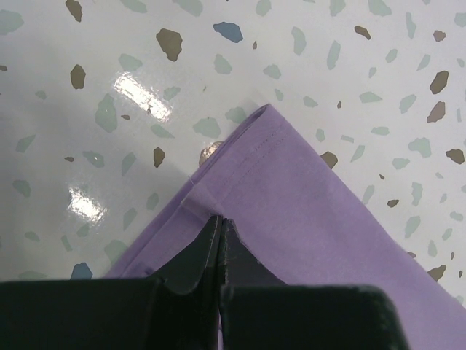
What is the depth gap between the gripper fingertips and the cloth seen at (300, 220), along the approach direction only in inches?
Answer: 1.2 in
The cloth, left of the hand or right of it?
Answer: right
